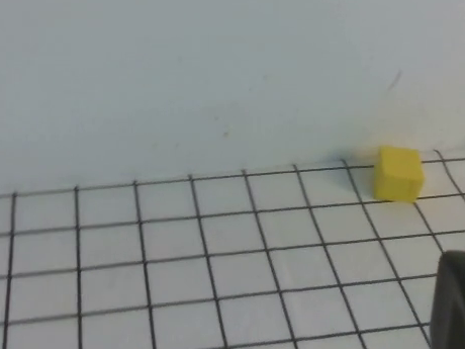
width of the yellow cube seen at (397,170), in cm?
4.6 centimetres
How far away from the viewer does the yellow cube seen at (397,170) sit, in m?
0.591 metres
